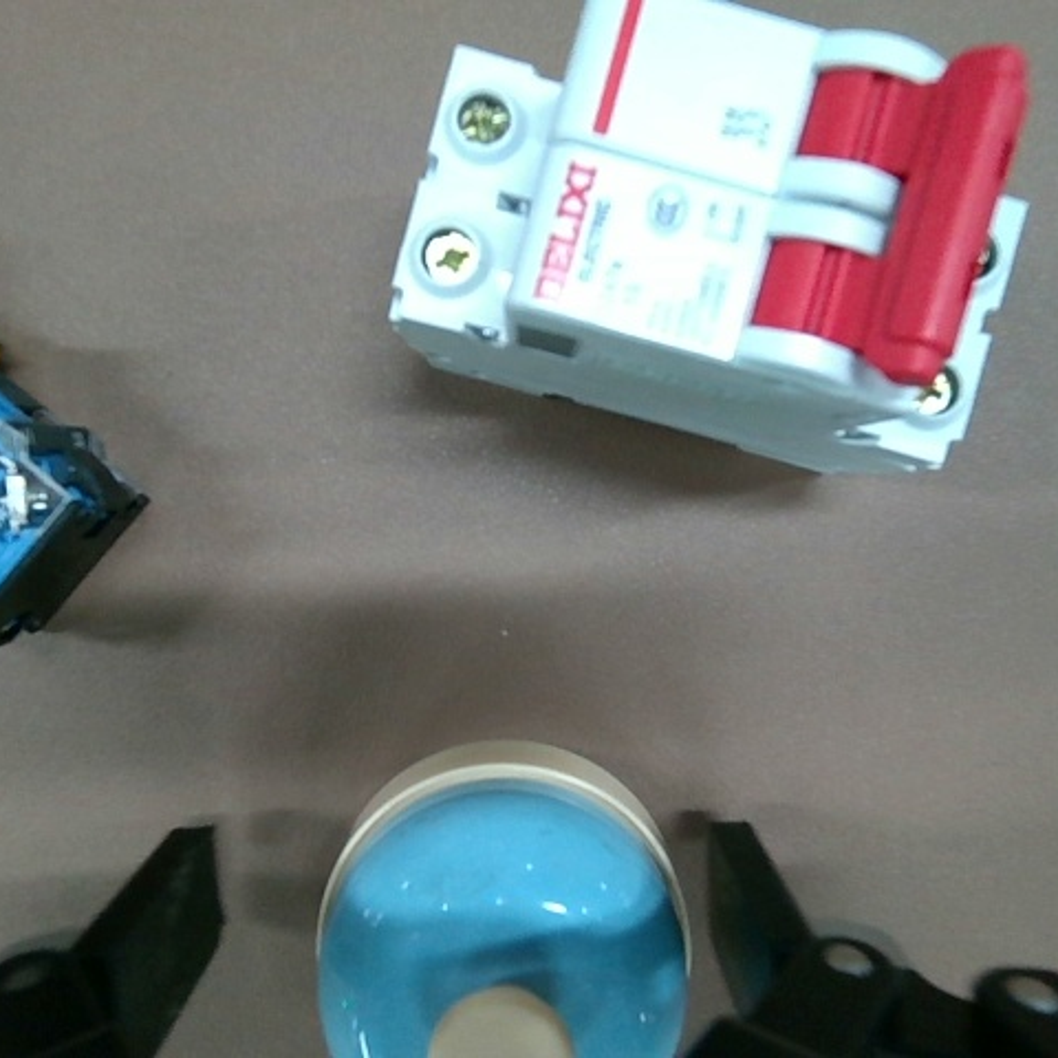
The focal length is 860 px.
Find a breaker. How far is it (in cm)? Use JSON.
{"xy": [741, 232], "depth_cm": 8.5}
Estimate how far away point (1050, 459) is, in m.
0.151
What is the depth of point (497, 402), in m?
0.150
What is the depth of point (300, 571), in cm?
15.1
